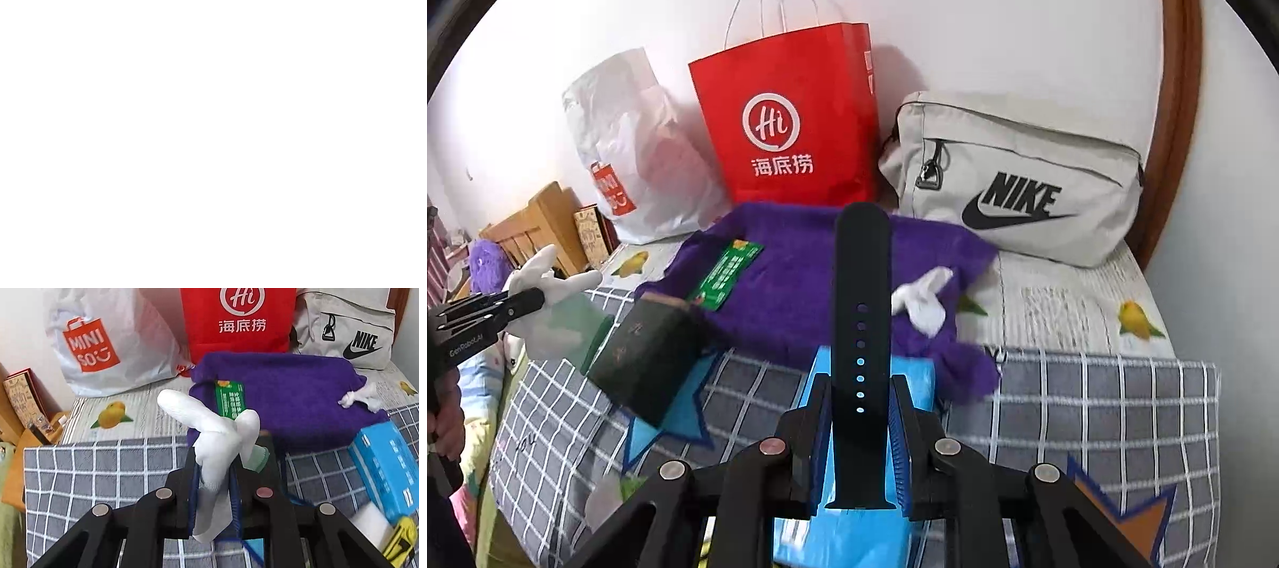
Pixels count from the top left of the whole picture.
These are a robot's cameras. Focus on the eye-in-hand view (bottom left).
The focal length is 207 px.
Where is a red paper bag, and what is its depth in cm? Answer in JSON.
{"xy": [239, 294], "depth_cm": 34.9}
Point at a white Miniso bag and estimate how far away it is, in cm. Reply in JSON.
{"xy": [94, 315], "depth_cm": 25.3}
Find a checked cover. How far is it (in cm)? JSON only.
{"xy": [97, 470], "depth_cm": 26.7}
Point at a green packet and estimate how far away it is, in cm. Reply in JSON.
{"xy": [228, 399], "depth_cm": 36.4}
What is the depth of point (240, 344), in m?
0.426
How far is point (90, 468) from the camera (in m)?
0.268
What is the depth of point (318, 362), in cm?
41.5
